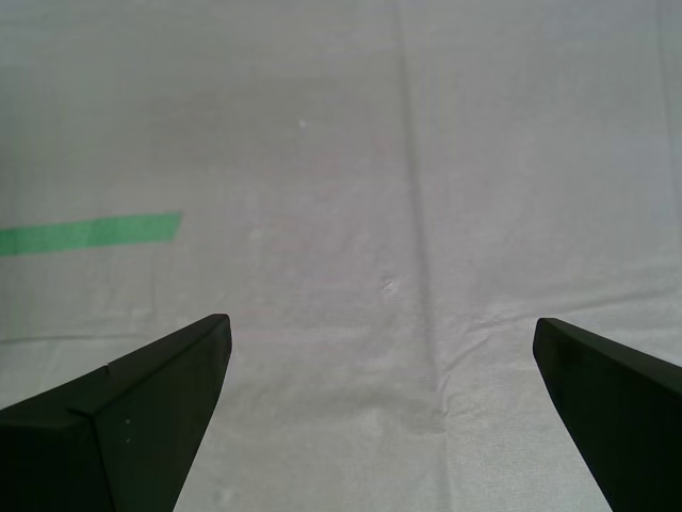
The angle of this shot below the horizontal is 87 deg.
